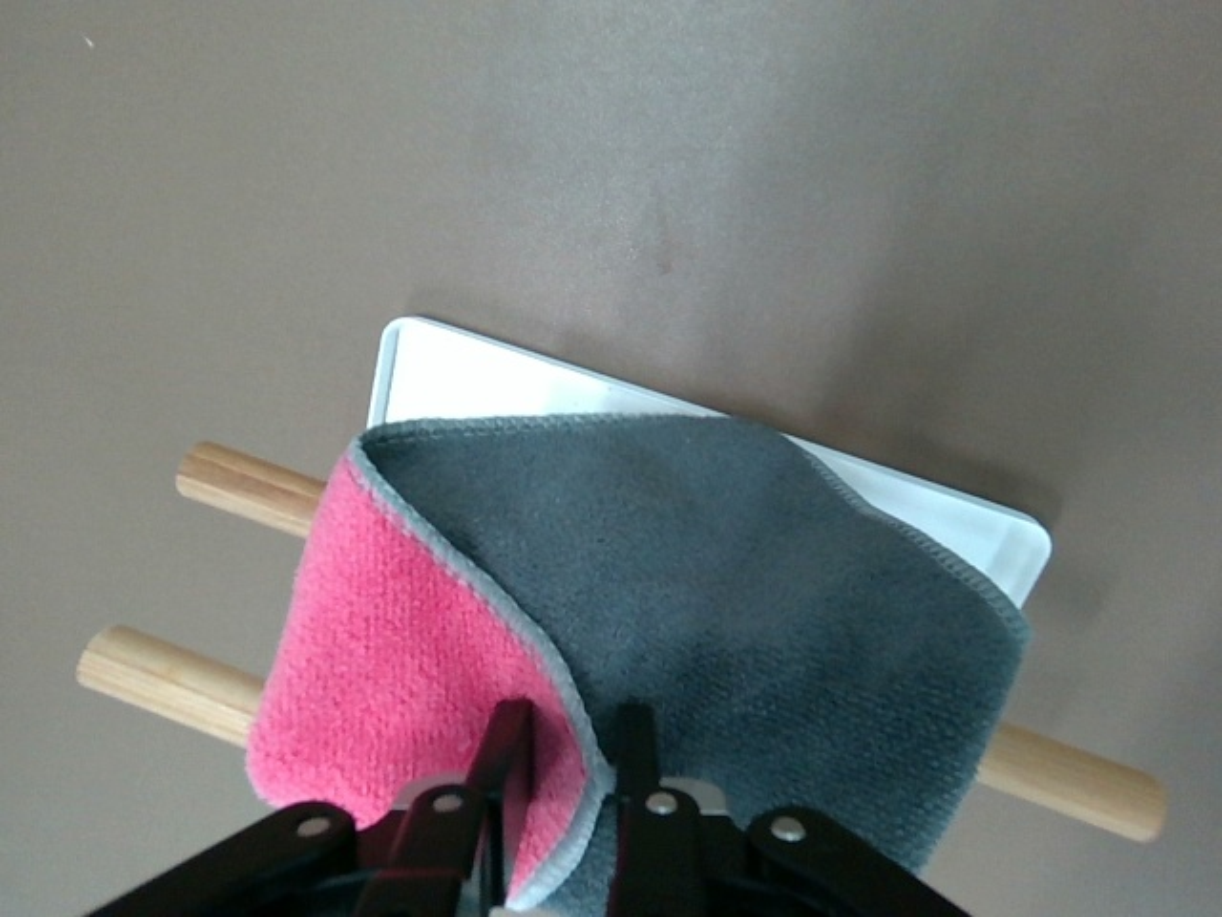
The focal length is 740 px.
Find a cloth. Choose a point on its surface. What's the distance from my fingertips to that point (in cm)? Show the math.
Where the fingertips would meet: at (570, 746), depth: about 16.4 cm
Cloth: at (579, 564), depth: about 16.2 cm
Forward = object depth - fingertip depth = 16.2 - 16.4 = -0.2 cm
Right of the fingertips: about 0.2 cm
Down from the fingertips: about -4.1 cm
Total distance = sqrt(forward^2 + right^2 + down^2) = sqrt((-0.2)^2 + 0.2^2 + (-4.1)^2) = 4.1 cm
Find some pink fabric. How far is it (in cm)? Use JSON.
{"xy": [396, 660], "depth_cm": 14.8}
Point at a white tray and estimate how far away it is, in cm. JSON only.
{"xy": [440, 371], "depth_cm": 26.7}
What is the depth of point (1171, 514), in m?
0.239
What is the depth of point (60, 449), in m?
0.317
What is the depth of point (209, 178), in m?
0.265
